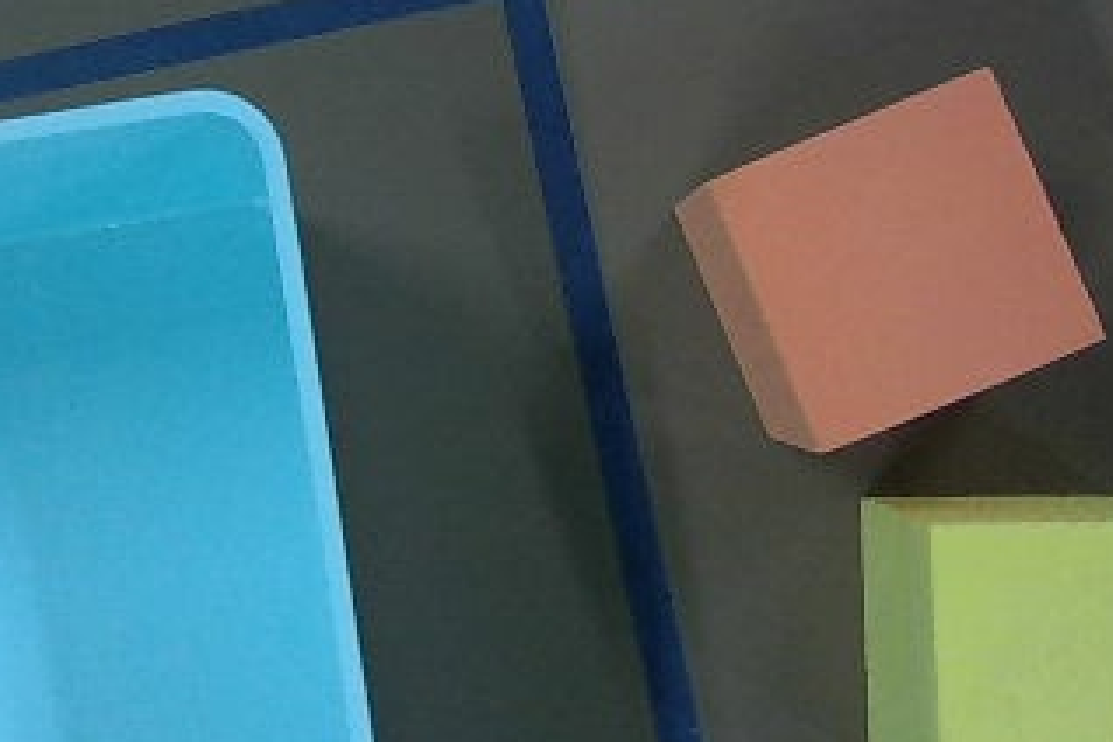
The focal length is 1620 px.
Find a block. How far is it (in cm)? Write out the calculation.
Pixel: (887, 267)
Edges: (831, 129), (945, 404)
Apparent size = sqrt((945 - 831)^2 + (404 - 129)^2) = 298 px
Physical size: about 6.1 cm
Distance from the camera = focal length * physical size / apparent size = 1620 * 6.1 / 298 = 33.2 cm
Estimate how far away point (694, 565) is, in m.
0.39
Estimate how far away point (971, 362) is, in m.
0.33
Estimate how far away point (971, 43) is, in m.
0.39
